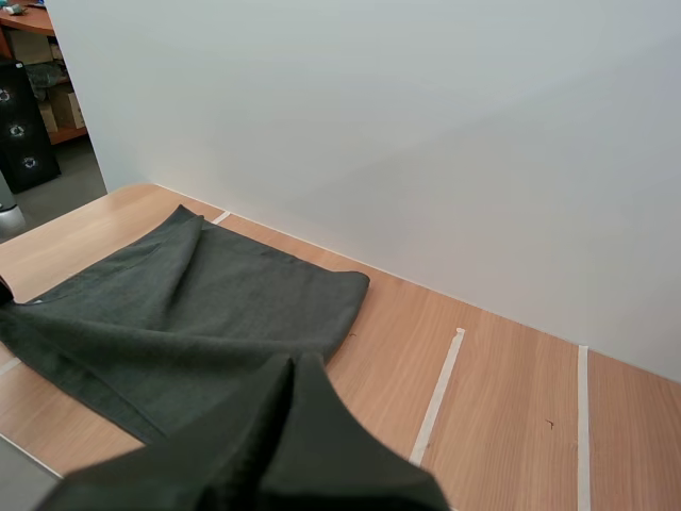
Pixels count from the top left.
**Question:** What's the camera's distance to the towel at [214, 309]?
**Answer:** 55.5 cm.

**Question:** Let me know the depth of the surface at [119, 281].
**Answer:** 57.9 cm.

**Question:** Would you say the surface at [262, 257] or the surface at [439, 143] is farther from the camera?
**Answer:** The surface at [262, 257].

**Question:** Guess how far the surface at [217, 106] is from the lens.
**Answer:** 63.3 cm.

